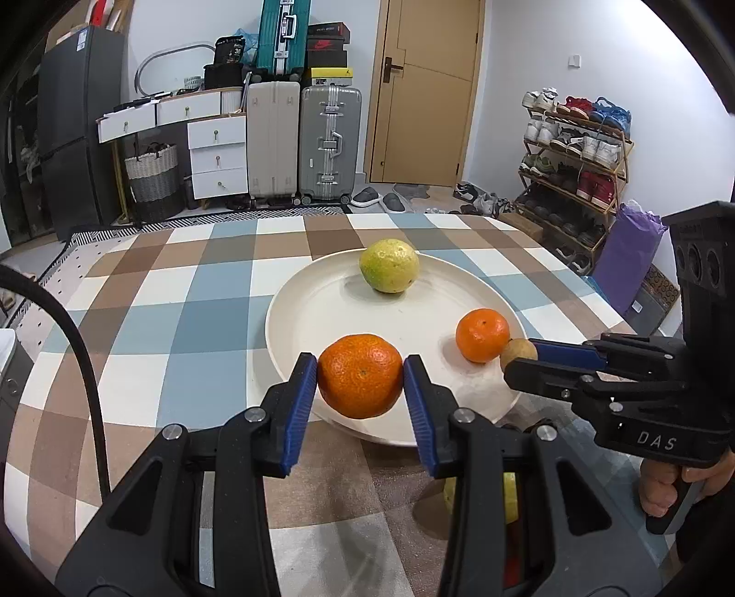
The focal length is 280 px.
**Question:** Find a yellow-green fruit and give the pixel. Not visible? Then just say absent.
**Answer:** column 389, row 265

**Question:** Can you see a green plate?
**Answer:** No

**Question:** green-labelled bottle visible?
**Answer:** No

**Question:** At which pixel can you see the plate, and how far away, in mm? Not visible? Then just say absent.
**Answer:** column 321, row 294, 272 millimetres

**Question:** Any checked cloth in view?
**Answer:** Yes

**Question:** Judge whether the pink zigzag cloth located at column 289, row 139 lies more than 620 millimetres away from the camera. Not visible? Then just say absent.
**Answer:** absent

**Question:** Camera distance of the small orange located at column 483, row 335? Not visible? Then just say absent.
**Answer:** 207 millimetres

